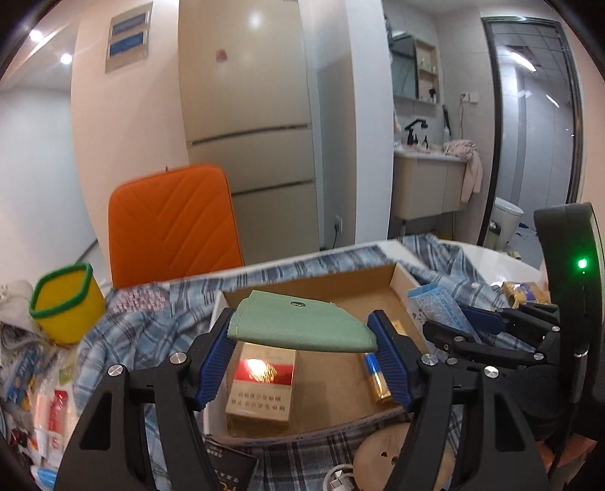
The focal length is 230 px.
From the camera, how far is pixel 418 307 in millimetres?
181

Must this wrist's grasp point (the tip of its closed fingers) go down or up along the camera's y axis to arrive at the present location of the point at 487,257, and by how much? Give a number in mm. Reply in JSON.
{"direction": "up", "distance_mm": 24}

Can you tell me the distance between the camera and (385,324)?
0.099m

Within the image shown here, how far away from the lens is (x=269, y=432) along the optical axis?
15.6 cm

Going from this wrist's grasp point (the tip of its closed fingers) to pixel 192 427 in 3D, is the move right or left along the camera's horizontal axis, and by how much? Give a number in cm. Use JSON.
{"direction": "left", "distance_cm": 2.9}

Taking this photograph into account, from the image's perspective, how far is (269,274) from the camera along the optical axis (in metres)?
0.371

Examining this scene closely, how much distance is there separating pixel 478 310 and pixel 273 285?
229 millimetres

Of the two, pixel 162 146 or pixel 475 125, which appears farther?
pixel 475 125

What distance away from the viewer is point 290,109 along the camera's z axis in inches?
31.72

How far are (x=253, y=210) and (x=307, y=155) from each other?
0.327 meters

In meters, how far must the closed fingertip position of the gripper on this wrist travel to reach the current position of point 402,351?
0.065

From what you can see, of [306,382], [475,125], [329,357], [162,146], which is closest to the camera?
[306,382]

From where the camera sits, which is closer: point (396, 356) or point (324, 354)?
point (396, 356)

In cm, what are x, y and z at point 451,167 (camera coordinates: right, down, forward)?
(100.8, -56.9, 125.3)

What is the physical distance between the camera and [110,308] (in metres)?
0.258

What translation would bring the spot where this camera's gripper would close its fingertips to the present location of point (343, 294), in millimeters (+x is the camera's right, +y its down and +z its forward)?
(57, 22, 176)

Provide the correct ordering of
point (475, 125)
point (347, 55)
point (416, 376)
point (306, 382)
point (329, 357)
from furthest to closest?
point (475, 125)
point (347, 55)
point (329, 357)
point (306, 382)
point (416, 376)

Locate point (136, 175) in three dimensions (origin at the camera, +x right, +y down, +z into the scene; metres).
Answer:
(-1.023, -0.476, 1.120)

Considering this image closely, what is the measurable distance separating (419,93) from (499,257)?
1680mm

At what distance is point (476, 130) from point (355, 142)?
1.232 metres

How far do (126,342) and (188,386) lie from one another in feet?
0.762

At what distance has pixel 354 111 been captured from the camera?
3.164 feet

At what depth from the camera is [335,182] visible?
1.369m

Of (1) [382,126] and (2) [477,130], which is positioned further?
(2) [477,130]

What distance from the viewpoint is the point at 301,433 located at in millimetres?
129

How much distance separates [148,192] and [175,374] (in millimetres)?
489

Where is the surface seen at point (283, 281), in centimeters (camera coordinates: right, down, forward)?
(-2.3, 3.7, 28.6)
